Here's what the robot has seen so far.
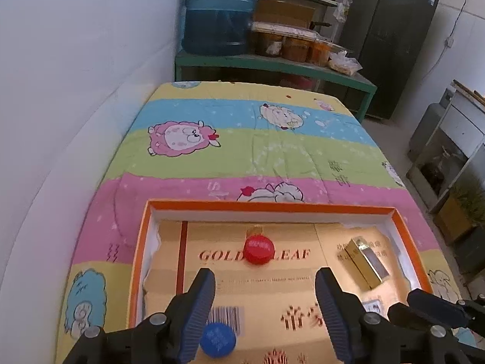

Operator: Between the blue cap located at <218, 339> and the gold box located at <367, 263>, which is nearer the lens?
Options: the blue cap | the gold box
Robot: the blue cap
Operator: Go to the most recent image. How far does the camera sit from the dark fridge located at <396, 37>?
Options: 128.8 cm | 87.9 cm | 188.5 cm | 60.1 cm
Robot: 128.8 cm
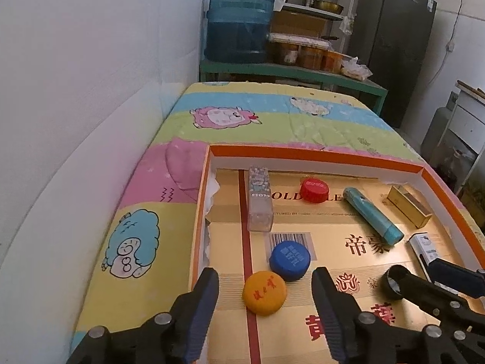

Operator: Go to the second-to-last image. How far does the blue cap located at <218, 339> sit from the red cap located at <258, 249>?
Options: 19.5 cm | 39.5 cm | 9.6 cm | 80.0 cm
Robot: 9.6 cm
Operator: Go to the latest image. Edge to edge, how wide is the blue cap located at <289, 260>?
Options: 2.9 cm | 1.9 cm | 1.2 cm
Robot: 2.9 cm
